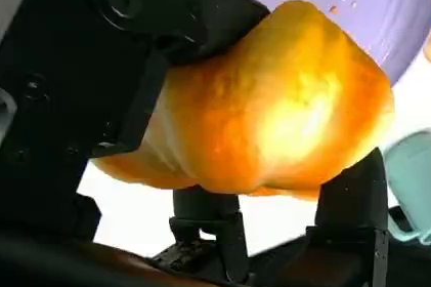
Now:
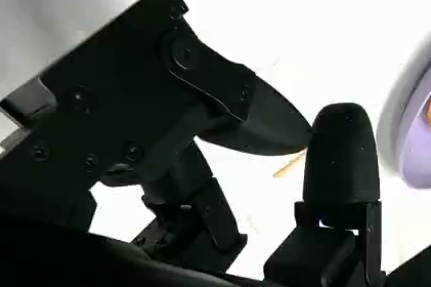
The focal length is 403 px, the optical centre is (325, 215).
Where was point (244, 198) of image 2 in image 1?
out of view
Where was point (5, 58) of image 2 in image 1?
out of view
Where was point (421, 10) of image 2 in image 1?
out of view
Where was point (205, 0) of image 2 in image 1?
out of view
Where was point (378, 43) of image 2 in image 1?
out of view
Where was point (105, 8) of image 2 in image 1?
out of view
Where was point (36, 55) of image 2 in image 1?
out of view
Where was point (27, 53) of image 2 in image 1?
out of view
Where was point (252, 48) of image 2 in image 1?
out of view
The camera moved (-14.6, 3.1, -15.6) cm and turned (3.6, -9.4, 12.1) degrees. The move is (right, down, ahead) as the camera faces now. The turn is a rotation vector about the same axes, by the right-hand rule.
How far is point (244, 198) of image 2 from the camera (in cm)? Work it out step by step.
In image 1: out of view, so can't triangulate
Estimated depth ≈ 30.0 cm
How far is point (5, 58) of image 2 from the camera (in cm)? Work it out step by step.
In image 1: out of view, so can't triangulate
Estimated depth ≈ 16.3 cm
